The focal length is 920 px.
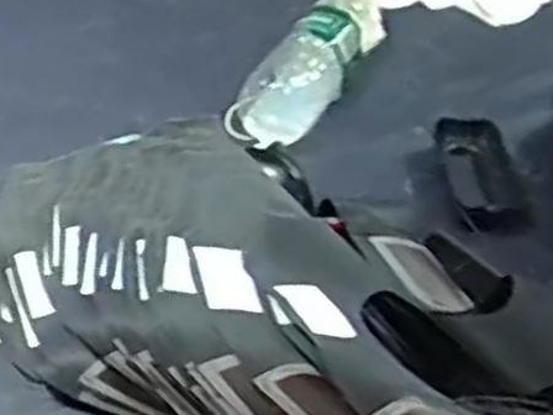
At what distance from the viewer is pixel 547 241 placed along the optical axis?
705 mm

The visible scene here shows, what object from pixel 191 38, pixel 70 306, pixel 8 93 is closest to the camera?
pixel 70 306

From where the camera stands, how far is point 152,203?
572 millimetres

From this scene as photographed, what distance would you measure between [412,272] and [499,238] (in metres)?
0.084

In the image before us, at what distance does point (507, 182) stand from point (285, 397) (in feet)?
1.103

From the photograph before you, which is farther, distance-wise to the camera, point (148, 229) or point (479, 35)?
point (479, 35)

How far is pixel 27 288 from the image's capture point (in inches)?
22.40

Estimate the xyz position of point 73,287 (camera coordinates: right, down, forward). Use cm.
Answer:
(-12.4, 4.8, 55.2)

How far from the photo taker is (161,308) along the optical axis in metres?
0.502

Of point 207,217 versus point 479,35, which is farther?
point 479,35

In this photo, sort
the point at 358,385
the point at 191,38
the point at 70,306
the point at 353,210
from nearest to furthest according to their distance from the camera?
the point at 358,385, the point at 70,306, the point at 353,210, the point at 191,38

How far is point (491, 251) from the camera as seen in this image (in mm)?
676

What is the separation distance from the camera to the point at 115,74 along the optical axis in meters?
0.805

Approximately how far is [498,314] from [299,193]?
150 millimetres

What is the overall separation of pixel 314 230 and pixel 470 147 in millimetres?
221

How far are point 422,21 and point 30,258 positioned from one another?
20.08 inches

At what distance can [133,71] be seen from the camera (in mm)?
814

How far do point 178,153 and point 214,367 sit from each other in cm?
17.7

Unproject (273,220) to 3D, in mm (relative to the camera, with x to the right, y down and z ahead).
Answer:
(-2, 8, 573)

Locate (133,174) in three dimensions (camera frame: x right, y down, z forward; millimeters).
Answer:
(-93, -22, 601)

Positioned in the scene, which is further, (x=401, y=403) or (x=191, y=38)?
(x=191, y=38)

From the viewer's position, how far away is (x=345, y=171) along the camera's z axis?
74.1 centimetres

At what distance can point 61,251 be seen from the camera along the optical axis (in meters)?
0.575
